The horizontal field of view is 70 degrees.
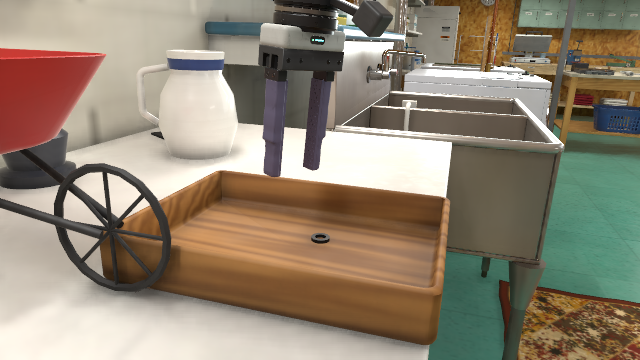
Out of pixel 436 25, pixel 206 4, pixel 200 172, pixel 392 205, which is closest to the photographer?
pixel 392 205

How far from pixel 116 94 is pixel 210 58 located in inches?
12.26

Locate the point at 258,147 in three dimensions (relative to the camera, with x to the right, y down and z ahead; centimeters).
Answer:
(-13.5, -7.1, 100.1)

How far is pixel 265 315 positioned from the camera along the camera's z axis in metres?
0.40

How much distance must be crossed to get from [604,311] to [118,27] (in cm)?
226.9

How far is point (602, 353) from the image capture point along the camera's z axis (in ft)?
5.95

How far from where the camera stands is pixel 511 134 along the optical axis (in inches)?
67.18

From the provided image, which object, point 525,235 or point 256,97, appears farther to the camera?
point 256,97

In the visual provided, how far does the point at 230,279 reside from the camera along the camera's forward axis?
39.9cm

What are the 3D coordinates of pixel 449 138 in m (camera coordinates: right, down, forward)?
(0.346, -0.111, 1.223)

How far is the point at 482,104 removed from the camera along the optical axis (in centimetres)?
217.4

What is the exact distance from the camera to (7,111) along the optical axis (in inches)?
14.86

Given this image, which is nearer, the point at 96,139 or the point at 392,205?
the point at 392,205

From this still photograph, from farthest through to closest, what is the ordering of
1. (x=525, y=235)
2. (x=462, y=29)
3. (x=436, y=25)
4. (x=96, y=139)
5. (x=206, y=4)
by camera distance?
(x=462, y=29) > (x=436, y=25) > (x=206, y=4) > (x=525, y=235) > (x=96, y=139)

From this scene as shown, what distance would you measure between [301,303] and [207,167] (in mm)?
507

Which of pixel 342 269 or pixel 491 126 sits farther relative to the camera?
pixel 491 126

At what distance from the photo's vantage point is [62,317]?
386 millimetres

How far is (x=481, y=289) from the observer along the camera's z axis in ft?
7.44

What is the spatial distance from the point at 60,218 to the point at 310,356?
0.24 meters

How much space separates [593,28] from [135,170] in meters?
8.58

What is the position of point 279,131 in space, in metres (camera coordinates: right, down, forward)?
(-0.040, -0.048, 0.457)

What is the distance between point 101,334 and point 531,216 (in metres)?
1.14

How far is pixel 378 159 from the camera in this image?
934 millimetres
